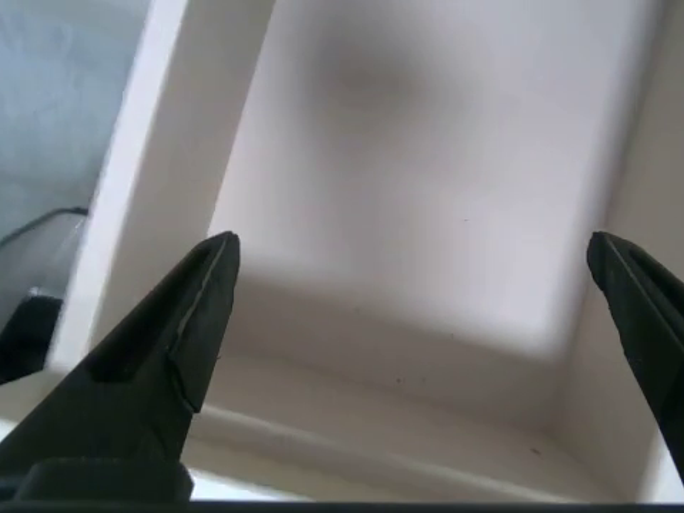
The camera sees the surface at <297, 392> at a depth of 32.7 centimeters.
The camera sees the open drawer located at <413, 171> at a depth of 38.5 centimeters.
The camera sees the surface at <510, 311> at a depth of 37.8 centimeters.
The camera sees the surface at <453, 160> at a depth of 38.2 centimeters.
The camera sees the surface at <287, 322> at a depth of 39.1 centimeters.
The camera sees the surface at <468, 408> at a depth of 37.9 centimeters.
